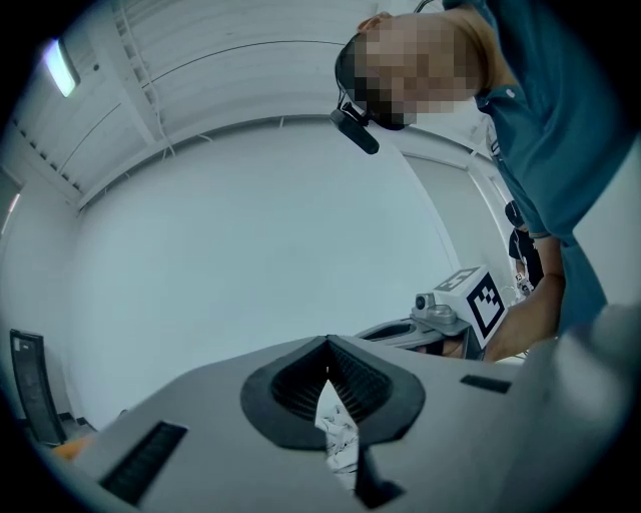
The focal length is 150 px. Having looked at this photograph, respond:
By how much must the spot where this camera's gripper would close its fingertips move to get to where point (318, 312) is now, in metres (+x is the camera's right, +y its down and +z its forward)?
(-0.021, 0.170, 0.511)

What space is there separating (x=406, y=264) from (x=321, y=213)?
0.53m

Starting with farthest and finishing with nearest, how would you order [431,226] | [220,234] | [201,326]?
[431,226], [220,234], [201,326]

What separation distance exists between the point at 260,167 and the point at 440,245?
4.132 ft

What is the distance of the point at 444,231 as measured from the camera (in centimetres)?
86.7

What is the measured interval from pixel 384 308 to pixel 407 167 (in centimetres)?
111.9

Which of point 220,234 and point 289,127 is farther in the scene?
point 289,127

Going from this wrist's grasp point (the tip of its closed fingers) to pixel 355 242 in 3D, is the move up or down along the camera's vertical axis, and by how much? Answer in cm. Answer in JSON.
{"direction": "up", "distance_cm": 13.7}

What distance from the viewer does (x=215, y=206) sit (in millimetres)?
755

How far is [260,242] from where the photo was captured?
70.5 centimetres

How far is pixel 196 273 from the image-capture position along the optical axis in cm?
63.5

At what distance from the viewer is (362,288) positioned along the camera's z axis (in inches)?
26.57

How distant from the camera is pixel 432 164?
1.34 meters

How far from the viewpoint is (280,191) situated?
810mm

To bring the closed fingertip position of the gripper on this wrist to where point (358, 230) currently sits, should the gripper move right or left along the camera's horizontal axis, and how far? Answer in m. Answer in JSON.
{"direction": "right", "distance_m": 0.181}

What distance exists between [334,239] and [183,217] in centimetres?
92.2

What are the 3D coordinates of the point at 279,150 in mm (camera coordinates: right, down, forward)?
(-300, -777, 923)

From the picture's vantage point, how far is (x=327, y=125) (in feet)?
3.55

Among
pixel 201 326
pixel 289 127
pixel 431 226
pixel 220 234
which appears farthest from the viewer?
pixel 289 127

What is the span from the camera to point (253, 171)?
33.36 inches

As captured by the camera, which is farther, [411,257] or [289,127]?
[289,127]

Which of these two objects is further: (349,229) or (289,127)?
(289,127)

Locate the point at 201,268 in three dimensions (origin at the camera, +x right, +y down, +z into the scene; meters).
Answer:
(-0.606, 0.043, 0.645)

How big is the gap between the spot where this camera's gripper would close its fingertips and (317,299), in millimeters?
544

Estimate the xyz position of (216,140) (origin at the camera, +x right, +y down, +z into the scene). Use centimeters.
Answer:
(-88.7, -100.5, 92.6)

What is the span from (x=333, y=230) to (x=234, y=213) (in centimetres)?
54.7

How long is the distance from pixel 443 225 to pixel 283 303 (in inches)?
44.71
